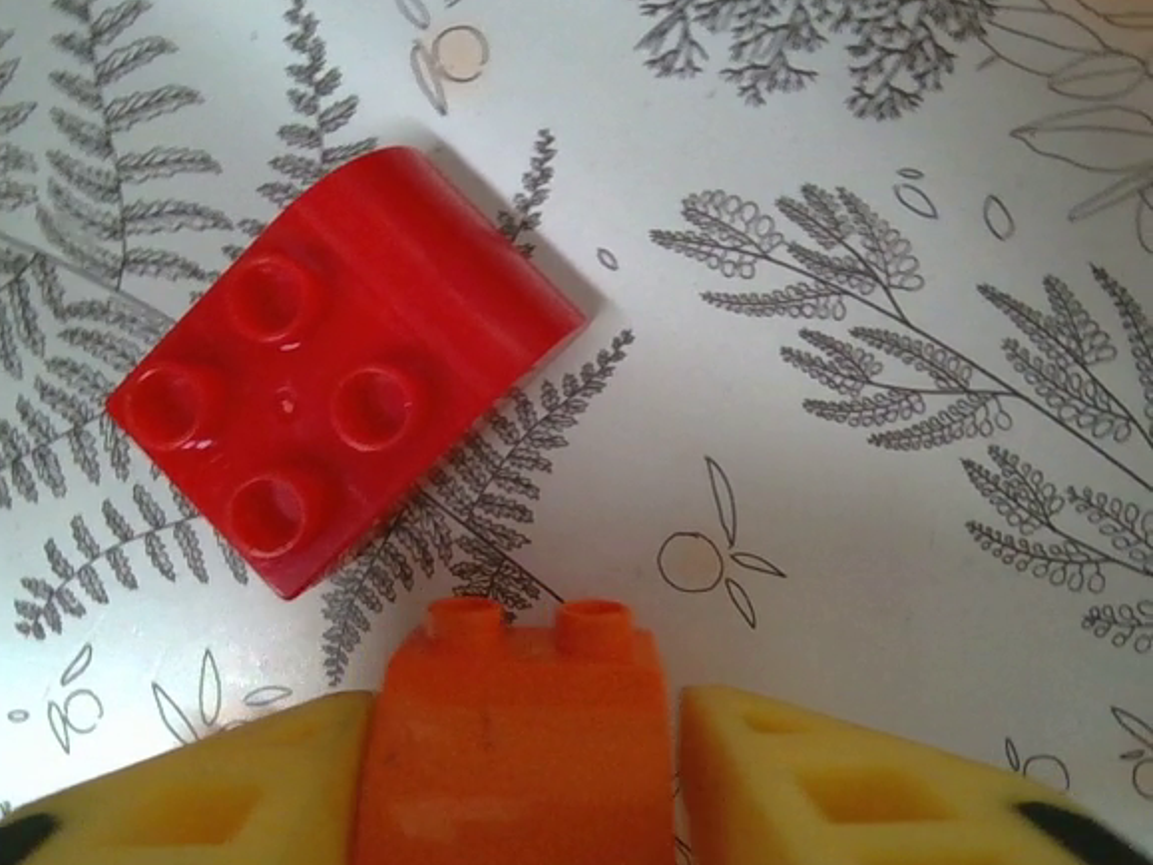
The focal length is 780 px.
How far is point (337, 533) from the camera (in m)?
0.09
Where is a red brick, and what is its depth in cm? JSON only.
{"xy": [341, 395], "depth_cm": 8.3}
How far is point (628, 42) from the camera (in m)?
0.10
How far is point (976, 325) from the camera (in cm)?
9.8
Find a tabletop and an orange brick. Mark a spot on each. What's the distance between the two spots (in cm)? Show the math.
Tabletop: at (835, 130), depth ≈ 9.9 cm
Orange brick: at (512, 798), depth ≈ 7.9 cm
Gap across the image ≈ 8.6 cm
Depth gap = 9.9 - 7.9 = 2.0 cm
Total distance = √(gap across the image² + depth gap²) = √(8.6² + 2.0²) = 8.8 cm
